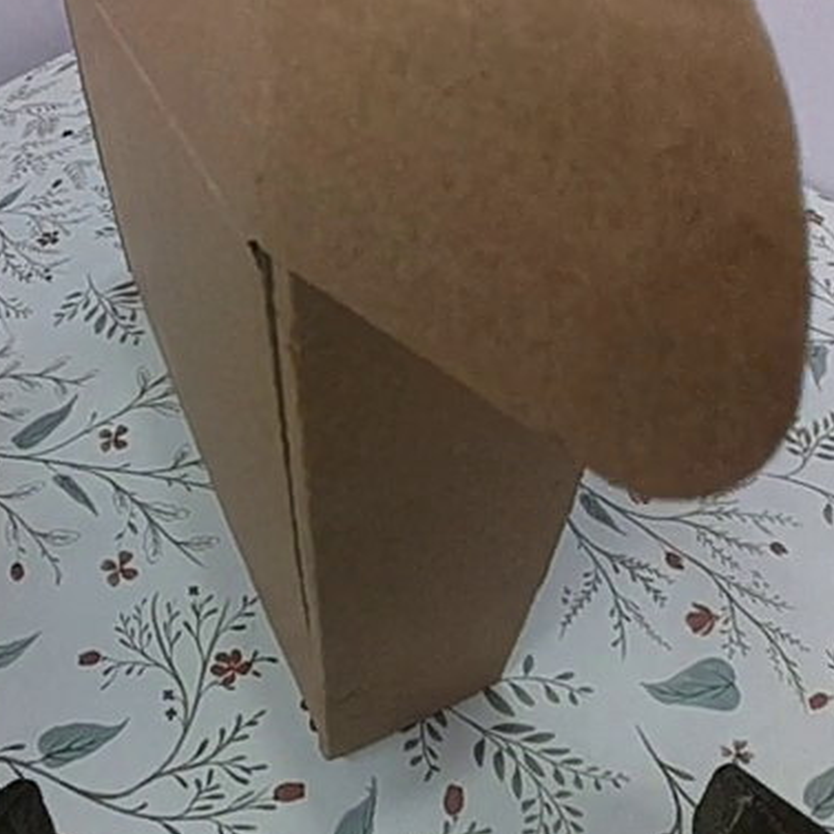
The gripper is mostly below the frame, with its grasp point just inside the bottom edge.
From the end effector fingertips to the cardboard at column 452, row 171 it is 8 cm.
